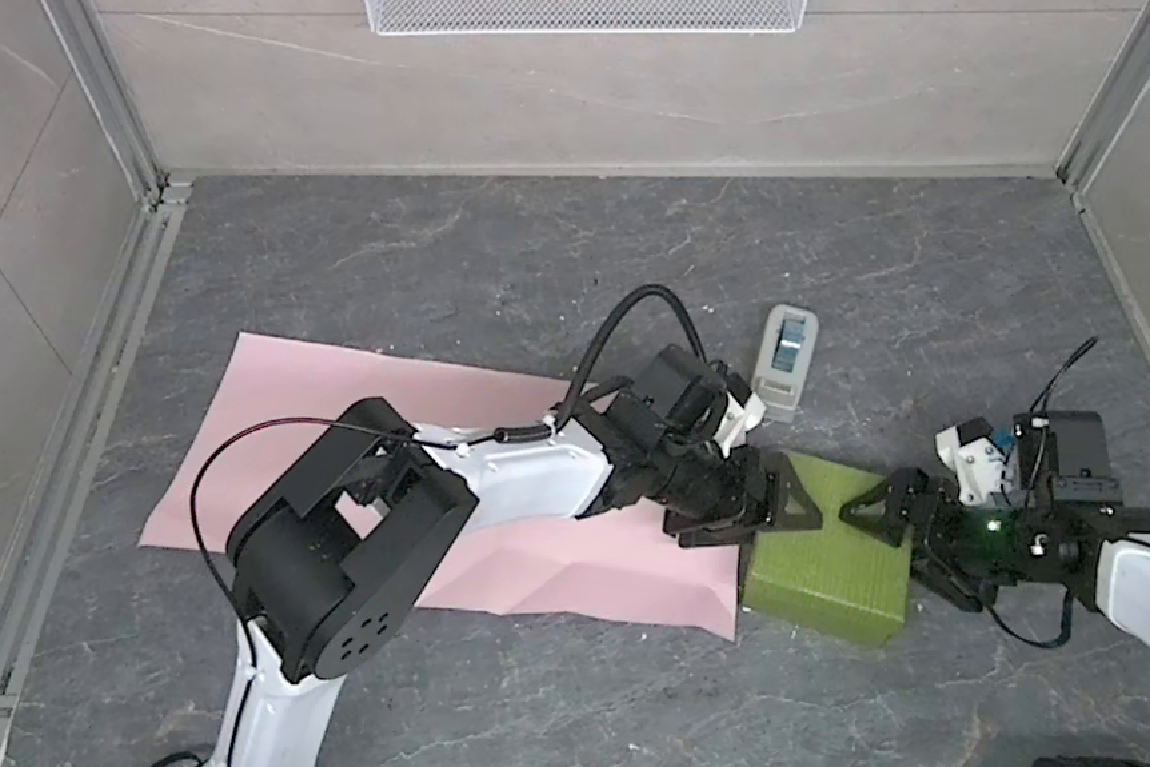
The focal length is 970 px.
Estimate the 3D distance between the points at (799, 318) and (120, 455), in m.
0.715
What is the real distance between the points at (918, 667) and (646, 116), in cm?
67.1
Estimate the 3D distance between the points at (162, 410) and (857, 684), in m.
0.734
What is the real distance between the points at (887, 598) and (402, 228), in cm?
67.4
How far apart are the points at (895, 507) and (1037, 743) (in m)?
0.239
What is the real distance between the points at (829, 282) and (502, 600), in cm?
52.1
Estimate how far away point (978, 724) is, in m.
0.823
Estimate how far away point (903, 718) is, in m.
0.828
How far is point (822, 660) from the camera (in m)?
0.856
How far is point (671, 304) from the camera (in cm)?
85.3
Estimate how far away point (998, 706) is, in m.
0.835
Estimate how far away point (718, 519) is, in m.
0.805
